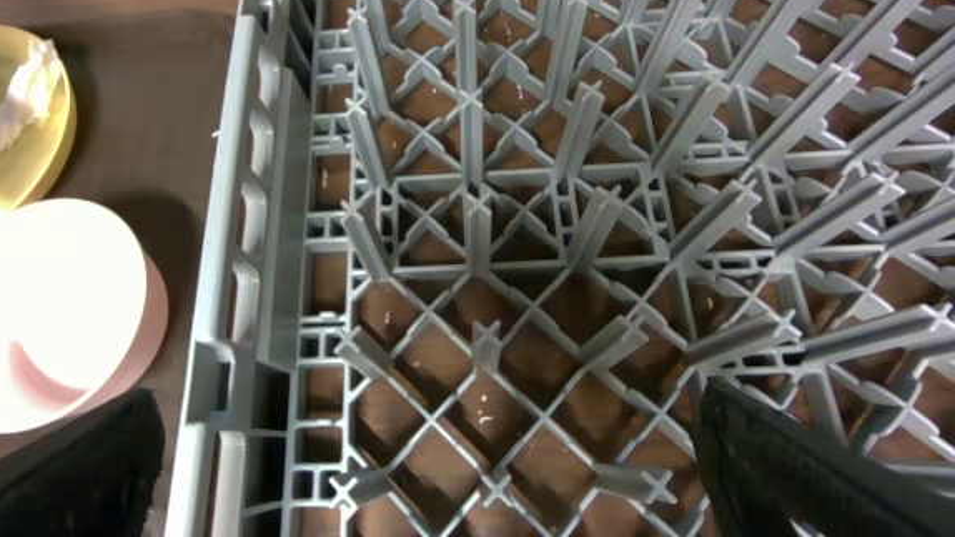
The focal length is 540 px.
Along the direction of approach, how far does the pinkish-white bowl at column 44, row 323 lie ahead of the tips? About 187 millimeters.
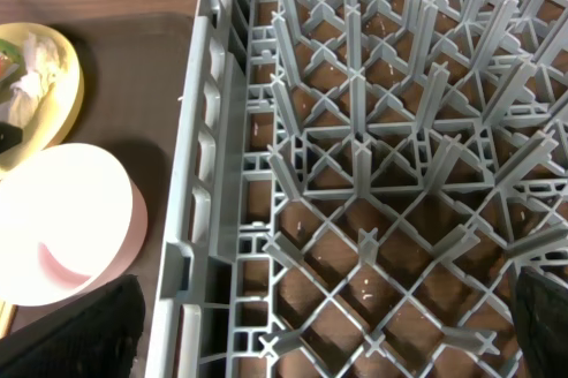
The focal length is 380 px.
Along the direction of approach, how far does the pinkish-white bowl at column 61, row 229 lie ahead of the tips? About 187 millimeters.
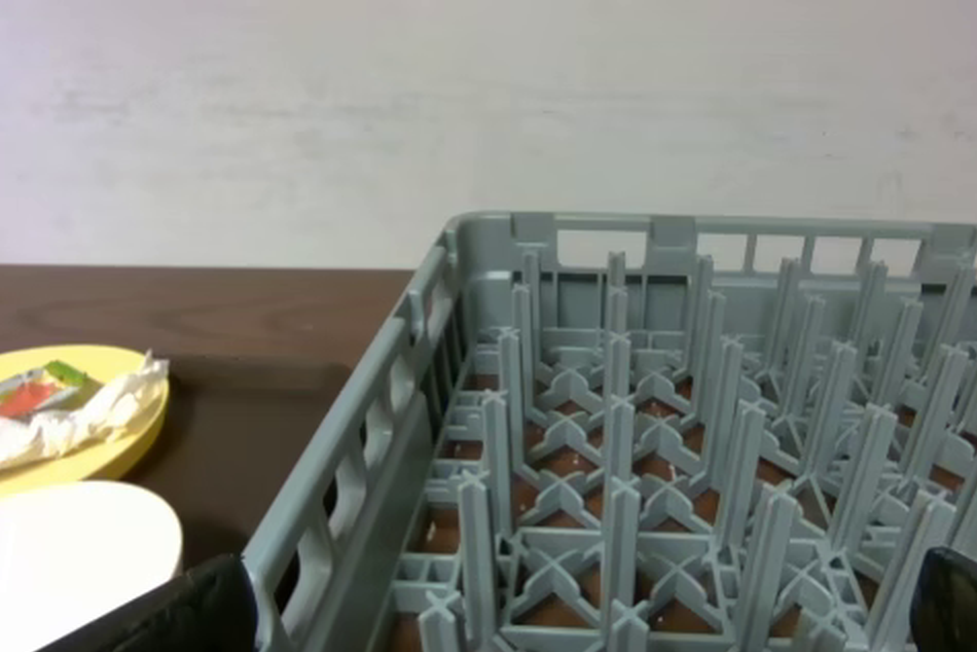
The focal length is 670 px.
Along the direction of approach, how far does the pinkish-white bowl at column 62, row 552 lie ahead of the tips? About 151 millimeters.
